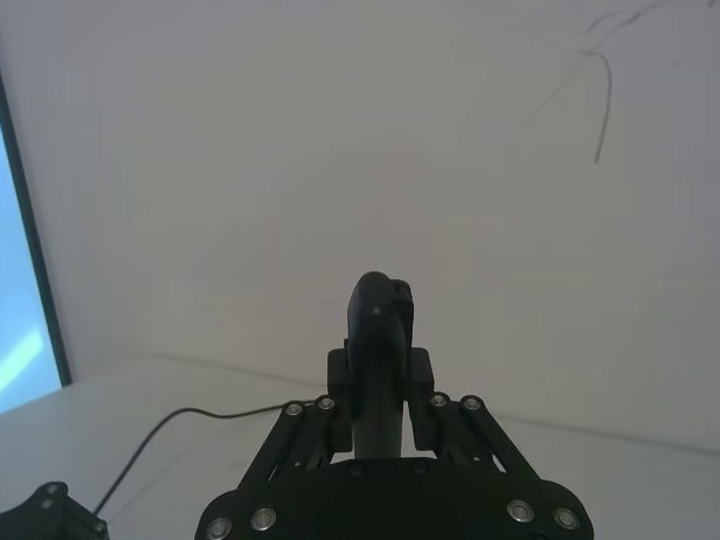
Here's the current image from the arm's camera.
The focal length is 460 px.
Estimate the distance between the camera and pixel (606, 469).

44.6 cm.

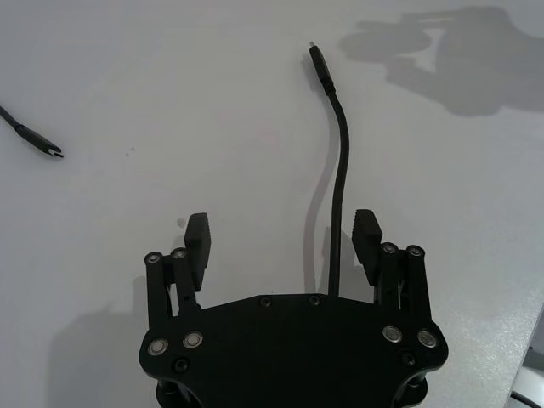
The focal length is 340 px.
Estimate the distance between the camera and pixel (402, 28).

25.5 cm.

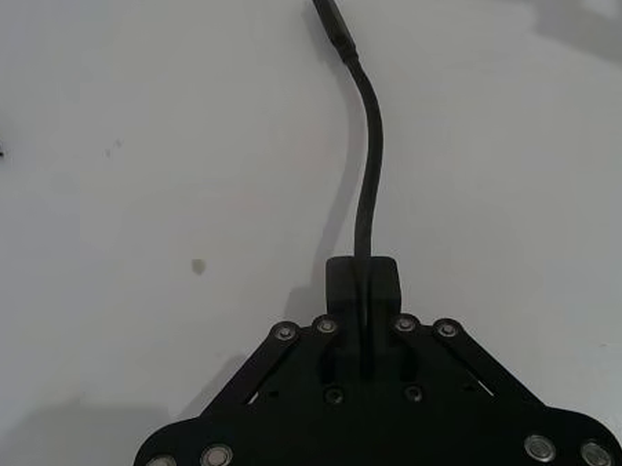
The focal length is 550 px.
Estimate the distance between the camera and pixel (99, 410).

15.2 cm.

